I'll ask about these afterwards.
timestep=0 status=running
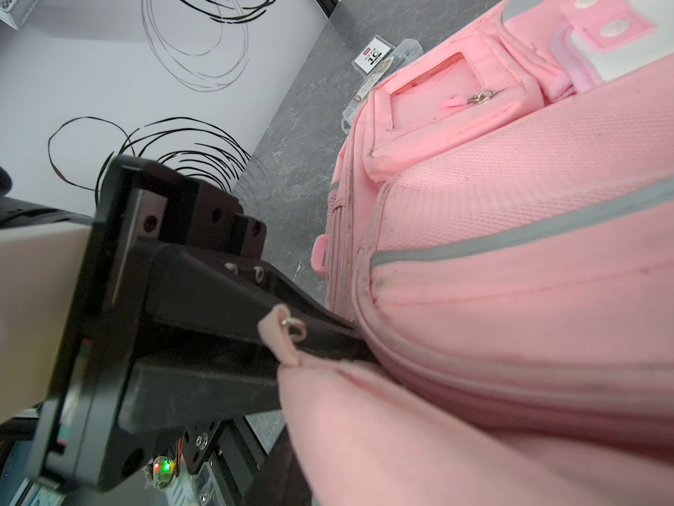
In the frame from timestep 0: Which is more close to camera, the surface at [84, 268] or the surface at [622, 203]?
surface at [622, 203]
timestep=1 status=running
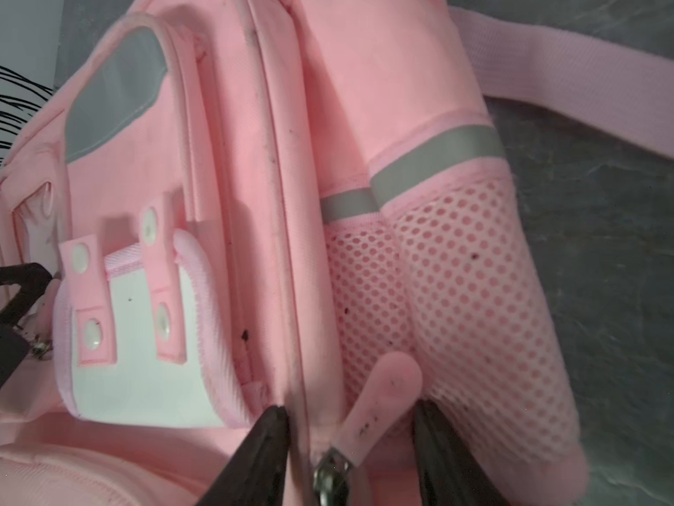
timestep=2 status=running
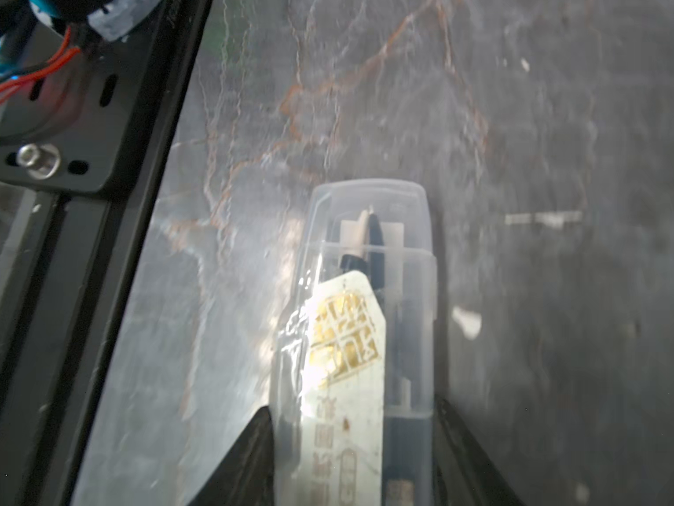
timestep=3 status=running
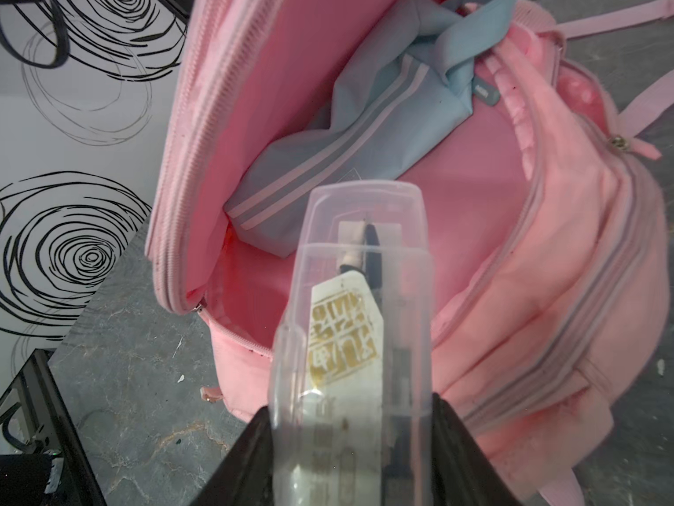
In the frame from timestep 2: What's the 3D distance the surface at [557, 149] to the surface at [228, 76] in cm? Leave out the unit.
14.4
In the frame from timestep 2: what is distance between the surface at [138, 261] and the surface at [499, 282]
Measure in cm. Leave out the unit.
14.7
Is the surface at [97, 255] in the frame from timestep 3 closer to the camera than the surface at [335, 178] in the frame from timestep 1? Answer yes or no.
No
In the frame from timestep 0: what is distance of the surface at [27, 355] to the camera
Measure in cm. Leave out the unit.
8.5
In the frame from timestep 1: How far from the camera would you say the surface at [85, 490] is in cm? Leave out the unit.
12.7
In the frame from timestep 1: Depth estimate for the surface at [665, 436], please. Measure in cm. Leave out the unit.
9.0
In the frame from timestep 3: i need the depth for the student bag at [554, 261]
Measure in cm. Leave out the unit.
12.4
